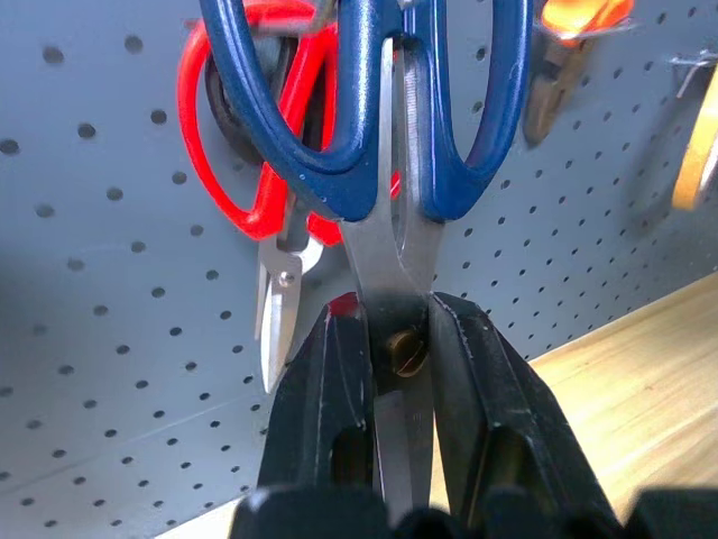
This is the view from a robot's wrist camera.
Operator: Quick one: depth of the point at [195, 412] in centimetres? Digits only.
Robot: 25.4
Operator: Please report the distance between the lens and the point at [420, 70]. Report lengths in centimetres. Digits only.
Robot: 9.1
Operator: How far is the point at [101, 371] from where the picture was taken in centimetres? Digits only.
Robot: 21.5
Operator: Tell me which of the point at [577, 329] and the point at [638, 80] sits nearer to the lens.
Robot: point at [638, 80]
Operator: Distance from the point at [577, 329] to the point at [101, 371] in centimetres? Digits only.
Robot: 35.1
